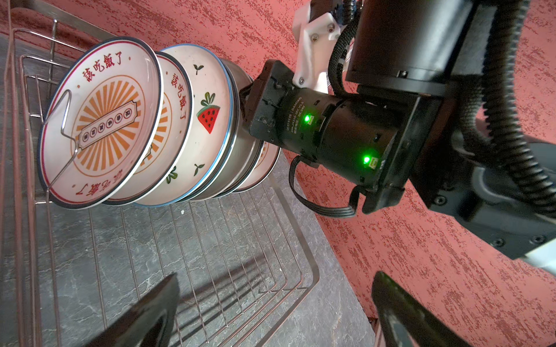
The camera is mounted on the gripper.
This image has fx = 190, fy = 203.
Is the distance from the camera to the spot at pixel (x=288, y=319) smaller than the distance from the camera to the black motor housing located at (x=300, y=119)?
Nope
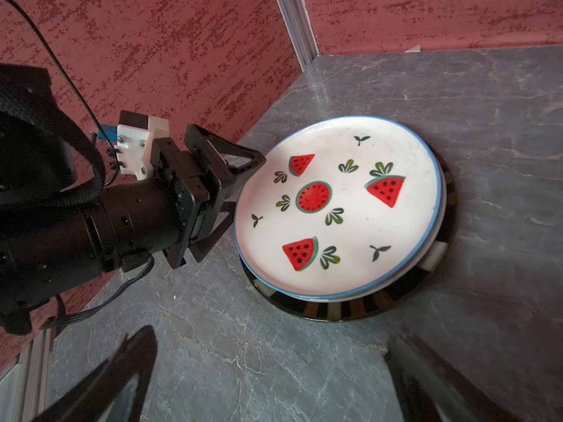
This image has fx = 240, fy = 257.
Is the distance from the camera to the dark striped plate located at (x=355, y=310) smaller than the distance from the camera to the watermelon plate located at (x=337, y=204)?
Yep
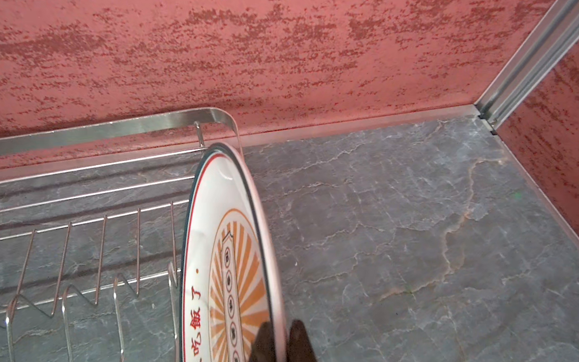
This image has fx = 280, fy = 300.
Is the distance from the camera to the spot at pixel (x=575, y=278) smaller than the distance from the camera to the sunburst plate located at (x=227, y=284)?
Nope
